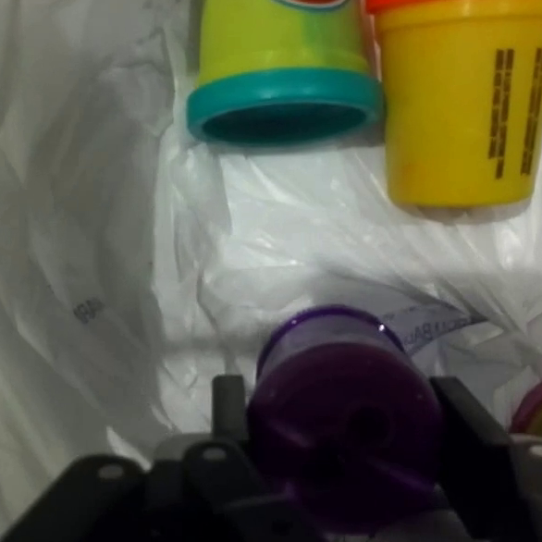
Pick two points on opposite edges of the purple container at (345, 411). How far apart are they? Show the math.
Physical span ≈ 4.2 cm
Edges: (249, 419), (441, 419)
Span in pixels = 441 - 249 = 192 px
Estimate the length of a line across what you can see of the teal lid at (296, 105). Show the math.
Physical span ≈ 4.8 cm
Edges: (187, 113), (382, 100)
Span in pixels = sqrt((382 - 187)^2 + (113 - 100)^2) = 195 px
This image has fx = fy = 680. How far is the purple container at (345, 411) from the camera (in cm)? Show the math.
Depth = focal length * physical span / span in pixels = 680 * 4.2 / 192 = 14.9 cm
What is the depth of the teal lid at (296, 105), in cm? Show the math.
Depth = focal length * physical span / span in pixels = 680 * 4.8 / 195 = 16.7 cm
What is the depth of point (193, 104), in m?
0.169
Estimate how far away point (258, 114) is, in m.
0.182
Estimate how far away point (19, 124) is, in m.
0.185
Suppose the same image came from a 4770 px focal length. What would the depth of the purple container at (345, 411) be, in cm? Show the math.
Depth = focal length * physical span / span in pixels = 4770 * 4.2 / 192 = 104.3 cm
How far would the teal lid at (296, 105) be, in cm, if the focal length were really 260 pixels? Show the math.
Depth = focal length * physical span / span in pixels = 260 * 4.8 / 195 = 6.4 cm
